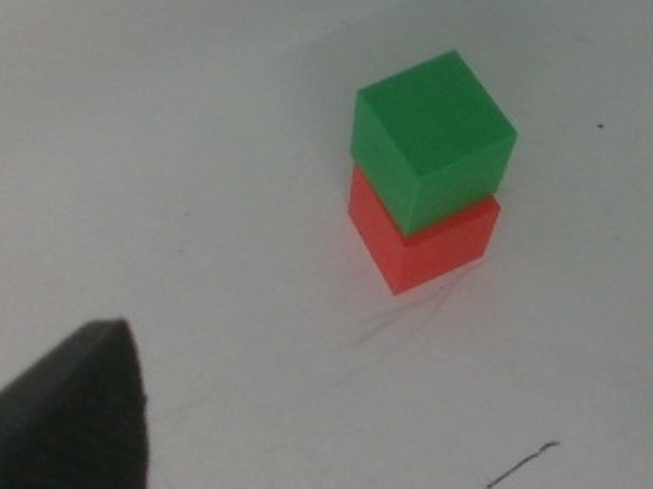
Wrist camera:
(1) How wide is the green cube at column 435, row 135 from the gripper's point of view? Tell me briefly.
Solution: Just about 67 millimetres.
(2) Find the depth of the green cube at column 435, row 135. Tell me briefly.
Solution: Looks like 436 millimetres.
